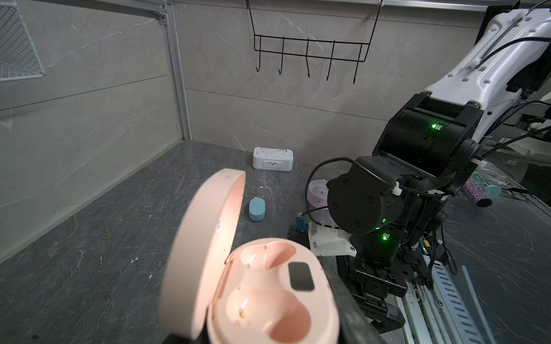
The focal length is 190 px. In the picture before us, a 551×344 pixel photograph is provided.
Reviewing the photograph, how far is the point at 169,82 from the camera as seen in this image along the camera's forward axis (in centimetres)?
72.3

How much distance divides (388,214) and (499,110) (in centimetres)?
32.0

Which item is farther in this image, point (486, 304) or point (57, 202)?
point (57, 202)

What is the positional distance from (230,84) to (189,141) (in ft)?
0.904

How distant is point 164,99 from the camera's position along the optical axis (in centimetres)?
71.7

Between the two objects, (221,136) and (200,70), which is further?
(221,136)

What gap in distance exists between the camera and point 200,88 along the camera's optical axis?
753mm

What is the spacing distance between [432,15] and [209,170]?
0.759 metres

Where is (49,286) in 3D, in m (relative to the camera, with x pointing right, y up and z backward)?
(-0.380, -0.193, -0.323)

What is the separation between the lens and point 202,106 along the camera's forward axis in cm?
79.0

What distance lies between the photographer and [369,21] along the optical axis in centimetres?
54.8

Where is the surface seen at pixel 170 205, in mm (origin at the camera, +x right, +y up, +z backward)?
(-271, -100, -495)

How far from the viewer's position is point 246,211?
0.503 m

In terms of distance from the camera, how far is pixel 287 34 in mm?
607

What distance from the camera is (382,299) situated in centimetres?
22.7

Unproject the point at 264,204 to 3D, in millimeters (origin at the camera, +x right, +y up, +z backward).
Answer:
(-28, -97, -498)

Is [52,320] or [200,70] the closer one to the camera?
[52,320]

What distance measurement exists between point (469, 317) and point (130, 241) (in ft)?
2.174

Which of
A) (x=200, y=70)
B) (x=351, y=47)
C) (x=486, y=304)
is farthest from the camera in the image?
(x=200, y=70)

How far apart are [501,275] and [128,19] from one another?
42.81 inches

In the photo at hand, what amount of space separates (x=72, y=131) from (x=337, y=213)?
608mm

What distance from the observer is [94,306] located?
0.306 m

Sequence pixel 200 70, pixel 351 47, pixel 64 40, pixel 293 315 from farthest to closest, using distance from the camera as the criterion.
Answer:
1. pixel 200 70
2. pixel 351 47
3. pixel 64 40
4. pixel 293 315
